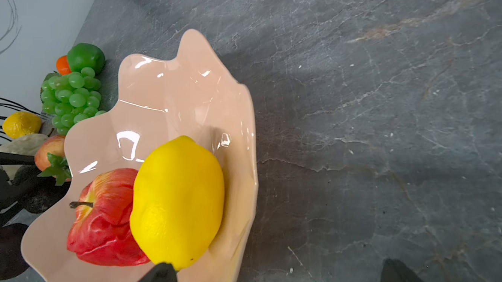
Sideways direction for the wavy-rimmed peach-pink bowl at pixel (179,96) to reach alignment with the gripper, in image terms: right.
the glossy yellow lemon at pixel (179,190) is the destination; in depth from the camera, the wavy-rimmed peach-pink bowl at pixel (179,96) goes closer
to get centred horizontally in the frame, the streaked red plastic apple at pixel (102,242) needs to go right.
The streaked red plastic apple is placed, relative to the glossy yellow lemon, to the left in this shot.
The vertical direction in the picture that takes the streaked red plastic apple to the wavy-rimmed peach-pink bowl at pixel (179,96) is up.
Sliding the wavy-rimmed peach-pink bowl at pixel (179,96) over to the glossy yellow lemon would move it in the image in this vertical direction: down.
